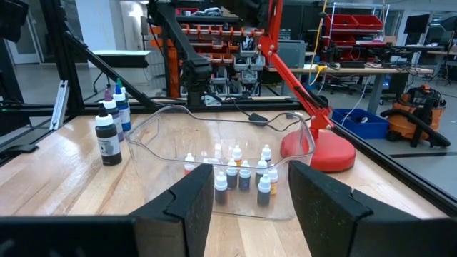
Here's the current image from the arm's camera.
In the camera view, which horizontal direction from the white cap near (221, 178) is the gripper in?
Right.

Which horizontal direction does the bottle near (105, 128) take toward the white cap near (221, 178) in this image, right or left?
Right.

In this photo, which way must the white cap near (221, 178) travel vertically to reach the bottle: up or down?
Up.

